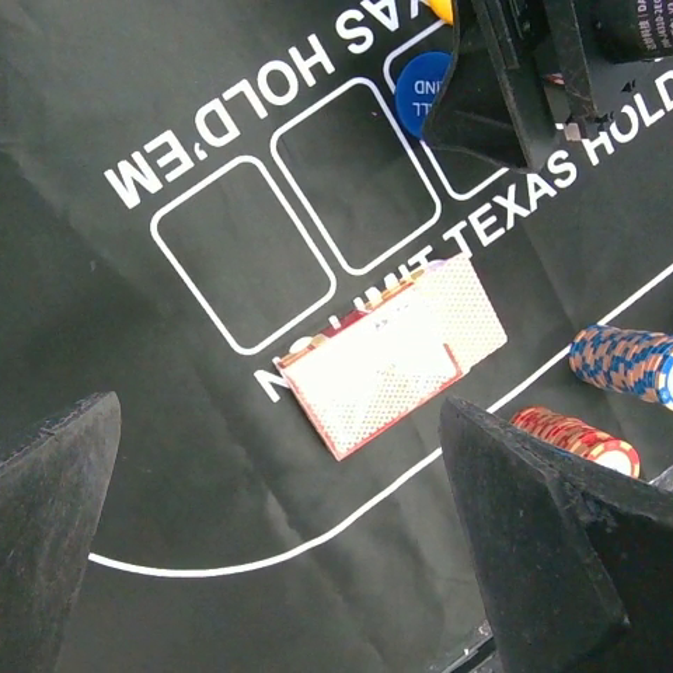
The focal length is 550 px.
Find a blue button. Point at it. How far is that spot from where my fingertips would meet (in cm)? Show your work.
Where the fingertips would meet: pixel (278, 408), depth ≈ 14.9 cm
Blue button: pixel (422, 77), depth ≈ 31.0 cm
Forward = object depth − fingertip depth = 31.0 − 14.9 = 16.1 cm
Right of the fingertips ≈ 8.0 cm
Down from the fingertips ≈ -16.7 cm
Distance = √(forward² + right² + down²) = √(16.1² + 8.0² + (-16.7)²) = 24.5 cm
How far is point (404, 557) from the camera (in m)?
0.36
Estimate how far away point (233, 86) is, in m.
0.29
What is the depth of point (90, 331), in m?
0.29
